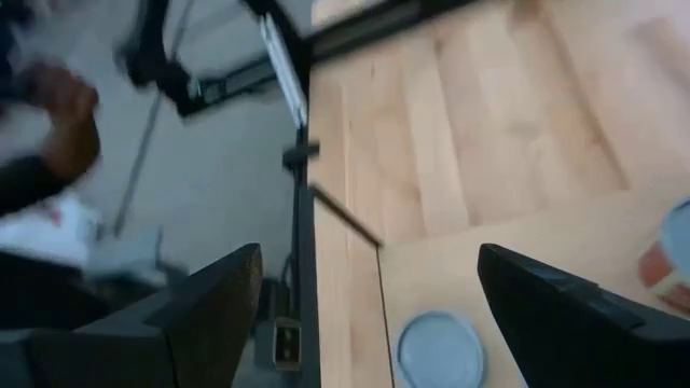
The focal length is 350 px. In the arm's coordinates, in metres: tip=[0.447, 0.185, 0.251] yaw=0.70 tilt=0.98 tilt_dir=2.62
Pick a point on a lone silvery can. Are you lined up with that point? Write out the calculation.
Lone silvery can: pixel (671, 257)
Going straight down, the gripper lands at: (471, 337)
Offset right in the picture ≈ 0.119 m
Offset up in the picture ≈ 0.032 m
Picture right, in the arm's axes = (cos(yaw), sin(yaw)) = (cos(0.70), sin(0.70)) = (0.765, 0.644)
Picture up, in the arm's axes = (-sin(yaw), cos(yaw)) = (-0.644, 0.765)
Move = offset right × picture right + offset up × picture up = 0.119 × (0.765, 0.644) + 0.032 × (-0.644, 0.765) = (0.070, 0.101) m
Goal = tip + move = (0.447, 0.185) + (0.070, 0.101) = (0.517, 0.286) m
Distance to move = √(0.070² + 0.101²) = 0.123 m
Lined up (within 0.02 m)? 0.123 ≥ 0.02, so no
